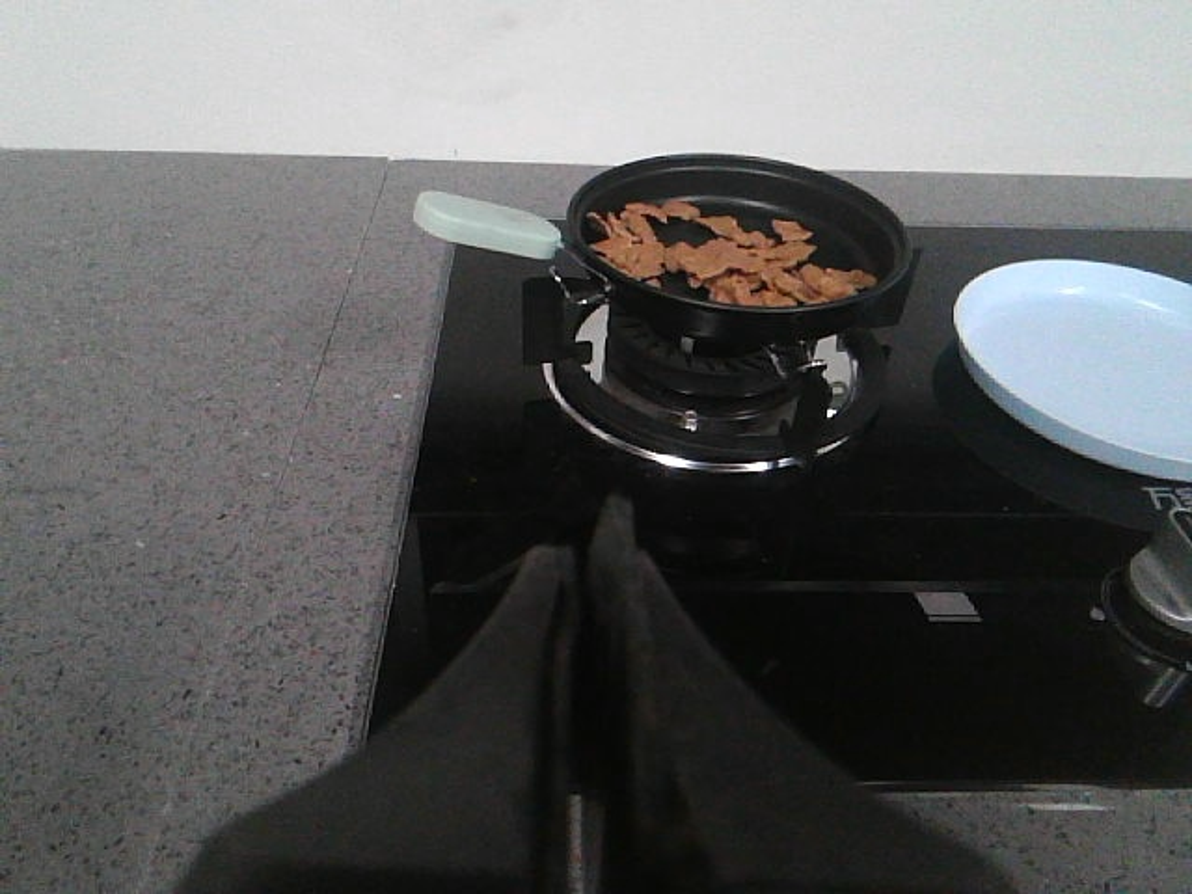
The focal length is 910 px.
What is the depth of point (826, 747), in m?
0.323
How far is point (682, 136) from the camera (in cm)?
70.6
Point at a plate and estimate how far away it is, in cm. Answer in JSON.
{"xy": [1077, 345], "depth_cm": 51.7}
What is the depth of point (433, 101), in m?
0.682
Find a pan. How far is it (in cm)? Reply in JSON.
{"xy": [859, 231], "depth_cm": 47.4}
